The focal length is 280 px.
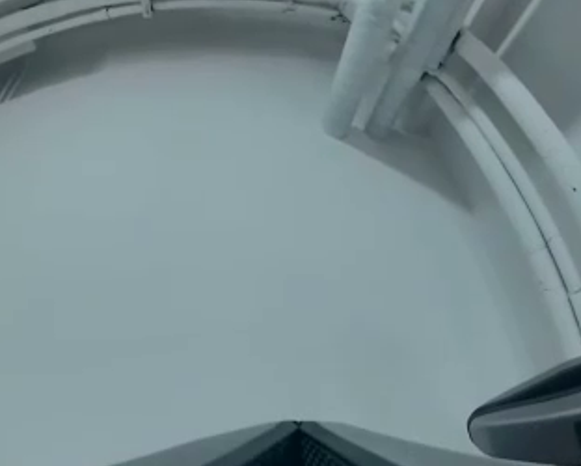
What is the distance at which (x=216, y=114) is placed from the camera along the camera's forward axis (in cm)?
109.3

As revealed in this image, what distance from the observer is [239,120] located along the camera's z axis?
1096mm

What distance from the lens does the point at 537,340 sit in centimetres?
77.1

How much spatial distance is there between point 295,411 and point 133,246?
63.5cm

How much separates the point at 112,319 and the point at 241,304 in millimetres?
347

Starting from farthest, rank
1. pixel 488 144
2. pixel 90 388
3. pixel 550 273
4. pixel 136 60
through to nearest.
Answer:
pixel 136 60 → pixel 488 144 → pixel 550 273 → pixel 90 388

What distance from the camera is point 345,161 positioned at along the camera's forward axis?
1.077 metres

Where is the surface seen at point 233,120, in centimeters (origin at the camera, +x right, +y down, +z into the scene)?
(-22.1, -44.7, 108.9)

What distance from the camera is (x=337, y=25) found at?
1.791m

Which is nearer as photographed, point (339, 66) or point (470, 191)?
point (339, 66)

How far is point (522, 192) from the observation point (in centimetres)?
67.4

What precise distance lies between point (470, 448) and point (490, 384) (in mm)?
222

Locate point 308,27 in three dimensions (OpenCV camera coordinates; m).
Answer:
(0.111, -1.371, 1.709)

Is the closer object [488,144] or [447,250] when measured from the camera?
[488,144]

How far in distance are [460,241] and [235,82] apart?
3.827 ft

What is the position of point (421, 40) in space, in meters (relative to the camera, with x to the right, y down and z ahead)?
(0.421, -0.649, 0.814)

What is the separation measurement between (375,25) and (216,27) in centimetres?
119.8

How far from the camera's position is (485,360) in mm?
758

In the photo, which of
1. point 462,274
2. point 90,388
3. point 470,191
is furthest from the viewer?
point 470,191

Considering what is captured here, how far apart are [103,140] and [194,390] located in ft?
3.073

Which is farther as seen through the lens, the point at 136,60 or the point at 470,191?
the point at 136,60

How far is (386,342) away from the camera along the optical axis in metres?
0.739

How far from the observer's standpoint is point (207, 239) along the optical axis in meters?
0.806
